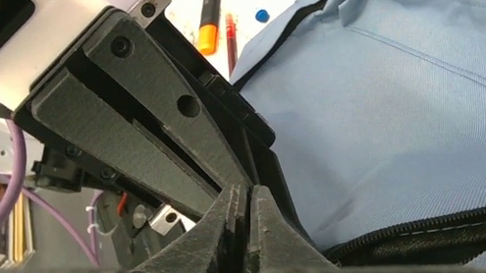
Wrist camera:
### how far forward must the claw go to be level with the bag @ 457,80
12.0cm.

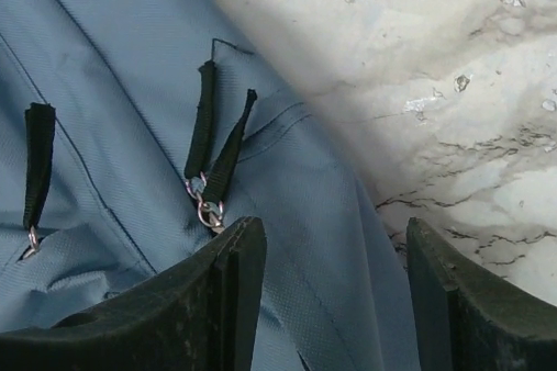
### how far forward must the claw go to be level with the bag @ 48,21
9.9cm.

